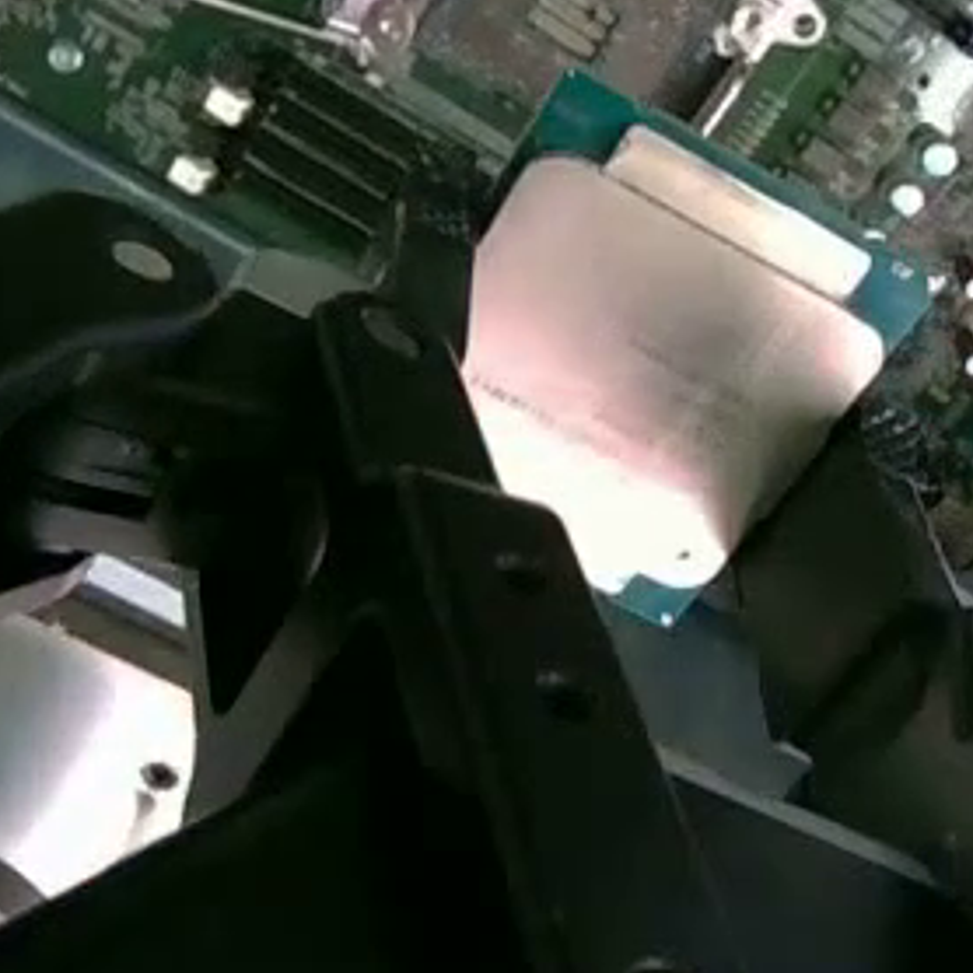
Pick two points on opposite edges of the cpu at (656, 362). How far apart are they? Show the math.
Actual size ≈ 4.2 cm
Edges: (488, 231), (797, 472)
Apparent size = √((797 - 488)² + (472 - 231)²) = 392 px
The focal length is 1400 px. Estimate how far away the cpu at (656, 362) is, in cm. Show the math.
Distance from the camera = focal length × actual size / apparent size = 1400 × 4.2 / 392 = 15.0 cm
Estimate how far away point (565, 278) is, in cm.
13.7
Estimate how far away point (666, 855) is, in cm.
7.1
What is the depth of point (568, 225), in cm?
13.4
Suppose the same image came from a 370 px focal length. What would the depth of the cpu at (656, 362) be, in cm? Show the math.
Distance from the camera = focal length × actual size / apparent size = 370 × 4.2 / 392 = 4.0 cm
